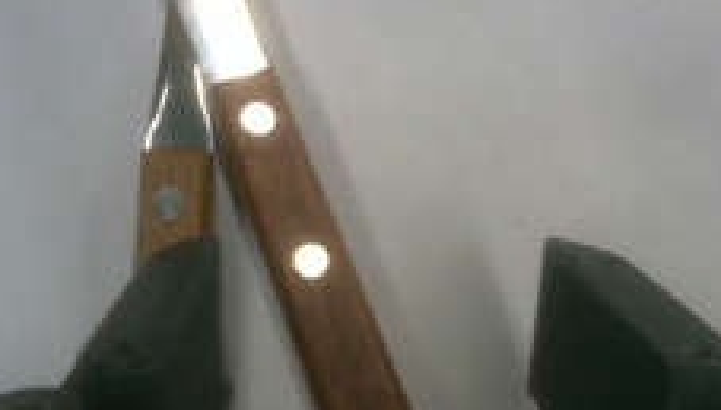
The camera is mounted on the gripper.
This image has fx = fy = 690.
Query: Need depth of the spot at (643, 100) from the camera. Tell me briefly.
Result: Roughly 13.4 centimetres from the viewpoint.
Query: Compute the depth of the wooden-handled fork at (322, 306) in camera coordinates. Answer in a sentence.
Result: Its depth is about 11.7 centimetres.
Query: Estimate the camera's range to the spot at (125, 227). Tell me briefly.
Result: 13.3 centimetres from the camera.
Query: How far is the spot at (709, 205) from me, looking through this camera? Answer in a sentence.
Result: It's roughly 13.0 centimetres from the lens.
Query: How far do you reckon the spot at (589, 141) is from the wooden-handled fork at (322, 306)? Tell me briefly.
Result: Approximately 5.9 centimetres.
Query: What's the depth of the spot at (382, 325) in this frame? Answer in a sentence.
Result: I'd say 12.8 centimetres.
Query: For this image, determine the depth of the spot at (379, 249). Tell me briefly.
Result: Somewhere near 13.1 centimetres.
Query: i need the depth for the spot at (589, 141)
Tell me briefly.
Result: About 13.3 centimetres from the camera.
